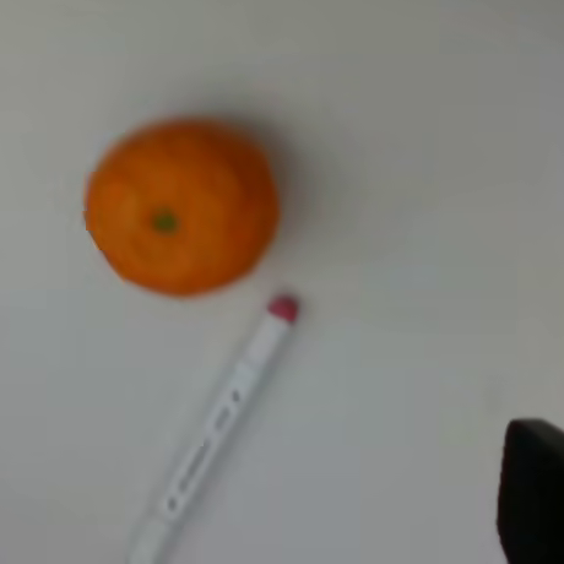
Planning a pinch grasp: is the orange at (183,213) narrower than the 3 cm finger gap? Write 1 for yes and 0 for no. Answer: 0
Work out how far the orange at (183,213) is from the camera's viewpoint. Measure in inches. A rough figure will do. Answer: 10 in
